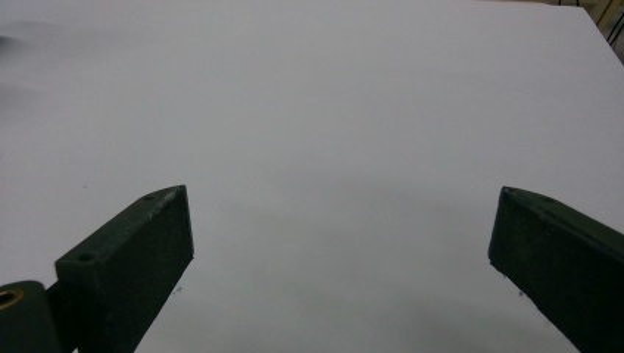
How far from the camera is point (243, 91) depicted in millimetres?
233

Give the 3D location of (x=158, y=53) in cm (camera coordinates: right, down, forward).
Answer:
(-13.7, -11.0, 28.5)

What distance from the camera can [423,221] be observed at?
0.488 ft

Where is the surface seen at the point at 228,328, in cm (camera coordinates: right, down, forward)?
(-3.0, 5.6, 11.8)

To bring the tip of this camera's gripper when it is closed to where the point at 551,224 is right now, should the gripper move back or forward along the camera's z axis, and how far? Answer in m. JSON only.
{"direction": "back", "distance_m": 0.041}

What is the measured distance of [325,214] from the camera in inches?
6.04

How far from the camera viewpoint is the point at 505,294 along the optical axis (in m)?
0.123

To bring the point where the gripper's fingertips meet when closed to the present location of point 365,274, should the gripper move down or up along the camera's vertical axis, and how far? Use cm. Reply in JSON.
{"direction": "down", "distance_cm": 3.4}

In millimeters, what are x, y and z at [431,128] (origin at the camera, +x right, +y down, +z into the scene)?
(74, -29, 197)

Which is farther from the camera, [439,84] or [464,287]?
[439,84]

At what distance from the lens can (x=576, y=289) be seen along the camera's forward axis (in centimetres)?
6.6

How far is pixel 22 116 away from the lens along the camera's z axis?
0.221 metres

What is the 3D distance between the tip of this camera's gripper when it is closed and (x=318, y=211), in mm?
44

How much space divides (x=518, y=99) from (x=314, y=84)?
0.143 meters

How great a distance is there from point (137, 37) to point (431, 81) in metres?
0.279

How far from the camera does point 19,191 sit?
6.68 inches

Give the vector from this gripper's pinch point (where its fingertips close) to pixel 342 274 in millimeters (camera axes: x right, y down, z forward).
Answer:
(4, 34, 19)

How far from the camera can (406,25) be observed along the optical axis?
0.313m

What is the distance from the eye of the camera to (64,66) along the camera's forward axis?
27.3 cm

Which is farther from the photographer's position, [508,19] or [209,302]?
[508,19]

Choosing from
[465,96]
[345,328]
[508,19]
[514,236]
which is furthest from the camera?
[508,19]

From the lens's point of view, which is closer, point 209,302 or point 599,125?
point 209,302

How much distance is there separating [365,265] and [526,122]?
14.8 centimetres

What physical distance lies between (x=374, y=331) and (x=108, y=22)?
1.325 feet

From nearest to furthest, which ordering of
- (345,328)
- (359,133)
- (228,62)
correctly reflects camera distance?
(345,328), (359,133), (228,62)

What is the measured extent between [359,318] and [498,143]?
13.5 centimetres

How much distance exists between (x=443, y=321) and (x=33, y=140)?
25.2cm
